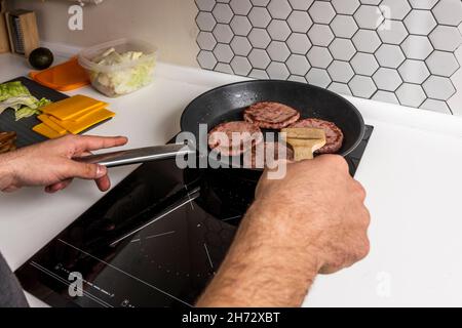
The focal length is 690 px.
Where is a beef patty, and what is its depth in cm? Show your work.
Position in the image: (271, 115)
Opposite edges: (244, 114), (299, 116)
Apparent span = √((299 − 244)² + (116 − 114)²) = 55 px
Real span ≈ 9.0 cm
Depth = focal length × real span ÷ apparent span = 690 × 9.0 ÷ 55 = 112.9 cm
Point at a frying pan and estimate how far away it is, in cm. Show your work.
Position in the image: (233, 111)
Opposite edges: (81, 160), (352, 105)
Apparent span = √((352 − 81)² + (160 − 105)²) = 277 px
Real span ≈ 46.8 cm
Depth = focal length × real span ÷ apparent span = 690 × 46.8 ÷ 277 = 116.6 cm
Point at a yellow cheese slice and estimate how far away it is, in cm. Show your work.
Position in the image: (73, 108)
Opposite edges: (42, 111), (106, 103)
Apparent span = √((106 − 42)² + (111 − 103)²) = 64 px
Real span ≈ 11.2 cm
Depth = focal length × real span ÷ apparent span = 690 × 11.2 ÷ 64 = 120.7 cm
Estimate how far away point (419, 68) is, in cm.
109.5
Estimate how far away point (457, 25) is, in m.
1.04
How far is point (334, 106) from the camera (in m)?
1.14
